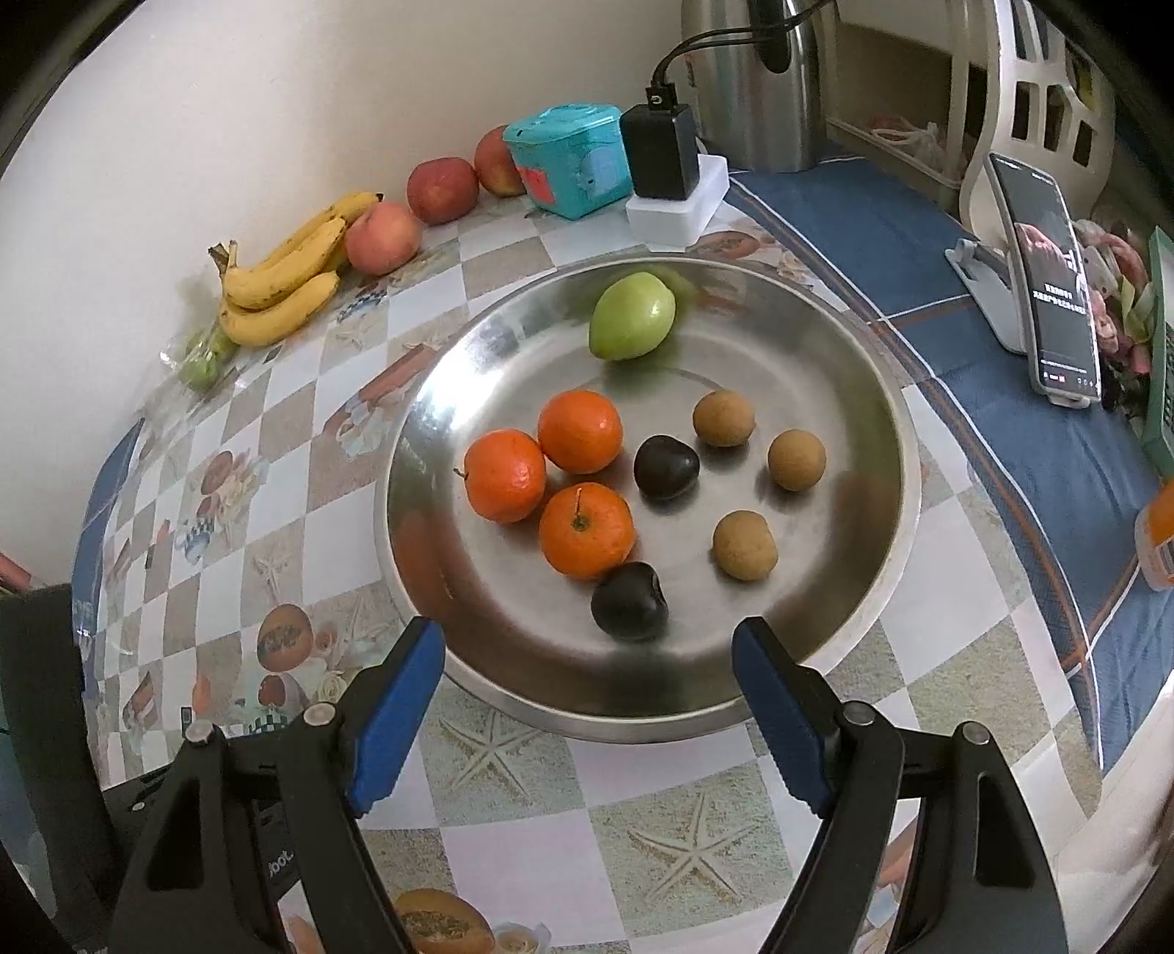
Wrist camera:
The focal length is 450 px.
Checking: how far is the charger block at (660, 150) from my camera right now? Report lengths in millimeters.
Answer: 215 millimeters
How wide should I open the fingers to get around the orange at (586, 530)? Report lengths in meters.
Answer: 0.037 meters
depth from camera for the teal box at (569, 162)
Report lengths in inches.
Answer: 10.4 inches
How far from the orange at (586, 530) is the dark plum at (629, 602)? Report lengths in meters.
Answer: 0.030 meters
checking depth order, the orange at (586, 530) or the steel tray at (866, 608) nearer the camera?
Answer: The steel tray
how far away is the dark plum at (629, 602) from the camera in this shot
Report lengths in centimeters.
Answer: 15.7 centimeters
